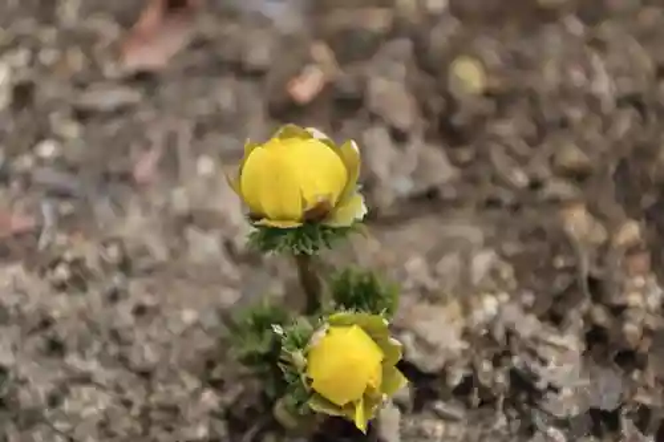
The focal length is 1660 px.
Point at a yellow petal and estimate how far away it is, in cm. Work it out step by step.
Location: (343, 364)
Endpoints: (327, 398), (360, 328)
Size in the image = √((360 - 327)² + (398 - 328)²) = 77 px
Actual size ≈ 1.5 cm
Depth = focal length × actual size / size in the image = 1660 × 1.5 / 77 = 32.3 cm
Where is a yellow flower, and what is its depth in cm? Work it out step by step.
Location: (300, 179)
Endpoints: (230, 179), (356, 185)
Size in the image = √((356 - 230)² + (185 - 179)²) = 126 px
Actual size ≈ 2.5 cm
Depth = focal length × actual size / size in the image = 1660 × 2.5 / 126 = 32.9 cm
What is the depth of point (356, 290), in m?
0.356
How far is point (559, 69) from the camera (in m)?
0.445
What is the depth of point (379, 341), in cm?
33.1
